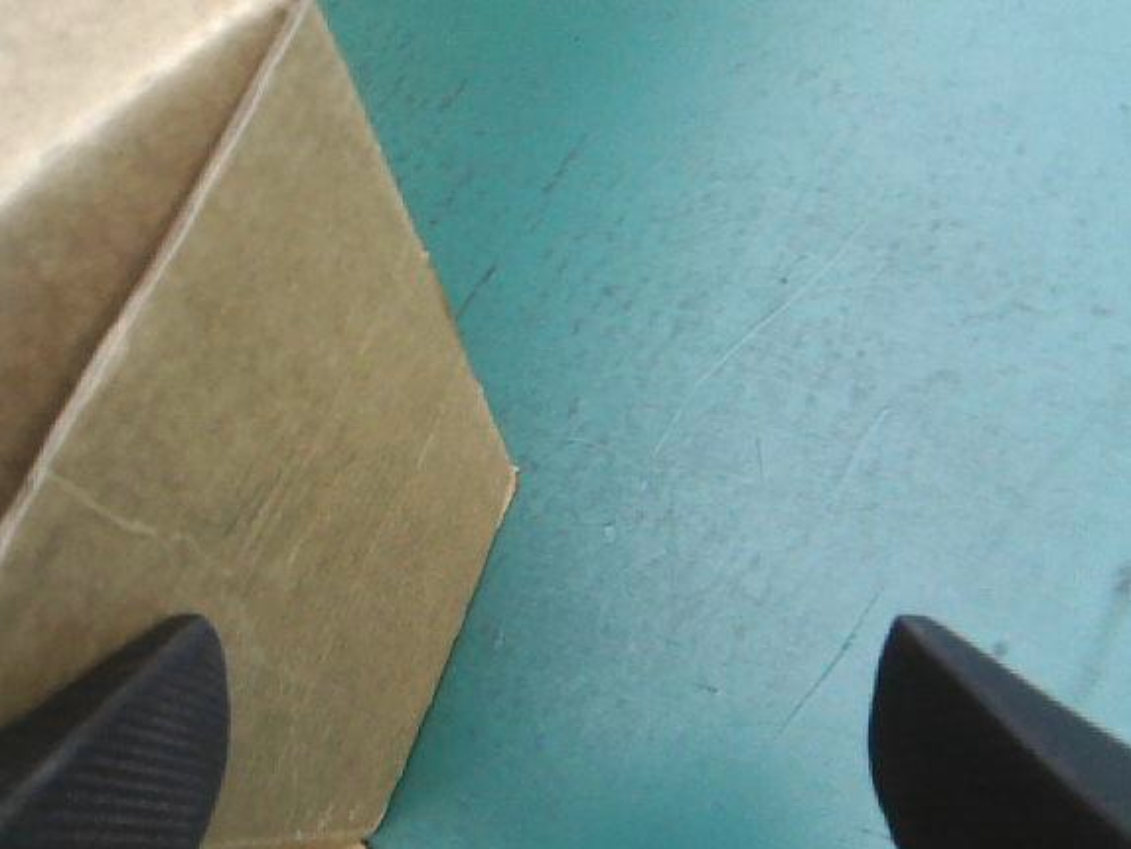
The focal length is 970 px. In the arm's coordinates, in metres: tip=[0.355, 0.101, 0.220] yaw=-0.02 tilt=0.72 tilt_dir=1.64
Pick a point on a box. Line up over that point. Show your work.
Box: pixel (192, 393)
Going straight down, the gripper lands at: (574, 737)
Error right in the picture ≈ -0.039 m
Error up in the picture ≈ 0.028 m
Picture right, in the arm's axes = (cos(yaw), sin(yaw)) = (cos(-0.02), sin(-0.02)) = (1.000, -0.020)
Picture up, in the arm's axes = (-sin(yaw), cos(yaw)) = (0.020, 1.000)
Move = error right × picture right + error up × picture up = -0.039 × (1.000, -0.020) + 0.028 × (0.020, 1.000) = (-0.038, 0.029) m
Goal = tip + move = (0.355, 0.101) + (-0.038, 0.029) = (0.317, 0.130) m
Distance to move = √((-0.038)² + 0.029²) = 0.048 m
Lined up before the move (within 0.02 m)? 0.048 ≥ 0.02, so no
